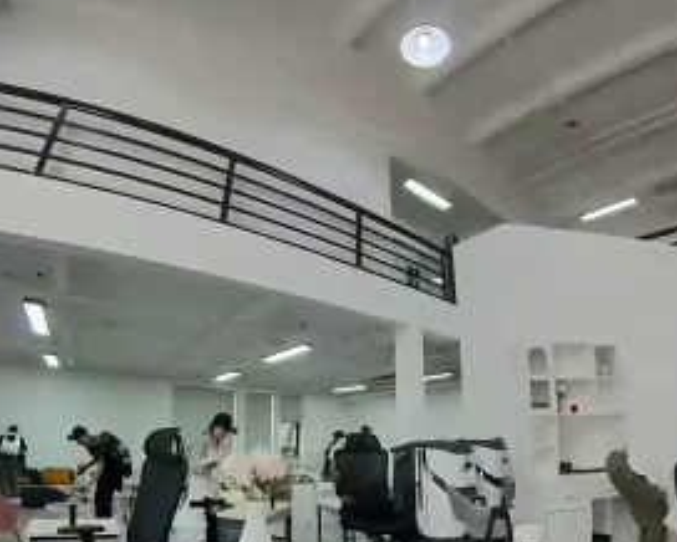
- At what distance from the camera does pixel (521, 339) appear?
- 3.08 m
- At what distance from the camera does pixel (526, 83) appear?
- 5.11 m
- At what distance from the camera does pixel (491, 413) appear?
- 3.47 m
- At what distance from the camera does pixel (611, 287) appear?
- 3.08 m
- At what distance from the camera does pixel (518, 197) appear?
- 6.59 m
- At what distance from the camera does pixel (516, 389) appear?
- 2.97 m
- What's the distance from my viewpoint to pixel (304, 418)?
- 6.27 m
